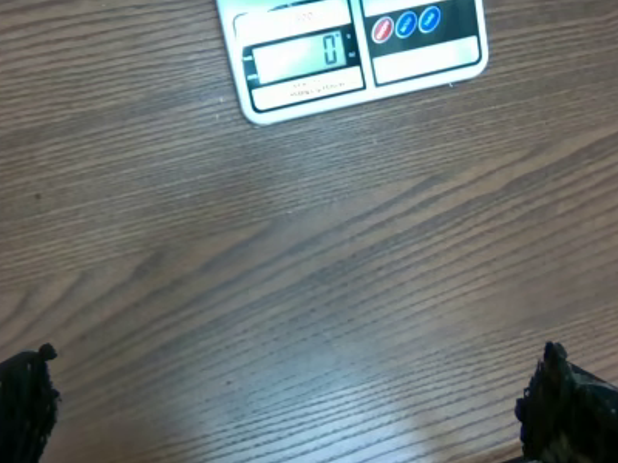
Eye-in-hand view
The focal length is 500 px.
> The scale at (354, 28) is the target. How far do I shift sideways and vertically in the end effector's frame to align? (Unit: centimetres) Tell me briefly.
You'd move 3.2 centimetres to the right and 3.6 centimetres up.
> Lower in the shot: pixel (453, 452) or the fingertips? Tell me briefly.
Pixel (453, 452) is lower in the shot.
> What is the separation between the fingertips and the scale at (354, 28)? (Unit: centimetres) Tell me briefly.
It's 24.0 centimetres.
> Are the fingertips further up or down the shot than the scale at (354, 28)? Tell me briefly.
The fingertips are further down in the shot.
